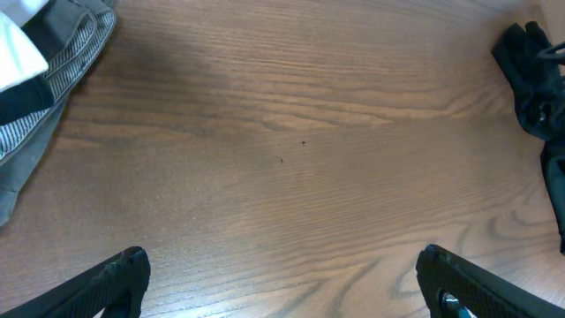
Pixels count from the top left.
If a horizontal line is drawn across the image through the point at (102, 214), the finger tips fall below it.
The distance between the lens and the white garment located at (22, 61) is 16.0 cm.
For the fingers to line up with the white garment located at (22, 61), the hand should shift 14.7 cm left.
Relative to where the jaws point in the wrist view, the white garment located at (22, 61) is 5.1 cm up.
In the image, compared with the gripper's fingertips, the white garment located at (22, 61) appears higher.
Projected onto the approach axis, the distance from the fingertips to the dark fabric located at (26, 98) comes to 10.7 cm.
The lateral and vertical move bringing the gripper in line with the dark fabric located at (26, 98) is 16.3 cm left and 2.8 cm up.
